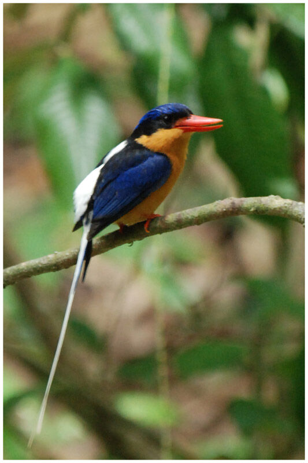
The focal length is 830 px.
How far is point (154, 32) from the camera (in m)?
0.660
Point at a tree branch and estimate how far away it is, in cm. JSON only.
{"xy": [160, 227], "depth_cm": 57.9}
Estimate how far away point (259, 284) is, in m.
0.800
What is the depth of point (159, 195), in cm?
64.5
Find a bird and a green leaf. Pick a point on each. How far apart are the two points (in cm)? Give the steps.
Bird: at (130, 188), depth ≈ 63.0 cm
Green leaf: at (245, 119), depth ≈ 64.6 cm
Gap in the image plane ≈ 10.4 cm
Depth gap = 64.6 - 63.0 = 1.6 cm
Distance = √(gap in the image plane² + depth gap²) = √(10.4² + 1.6²) = 10.5 cm
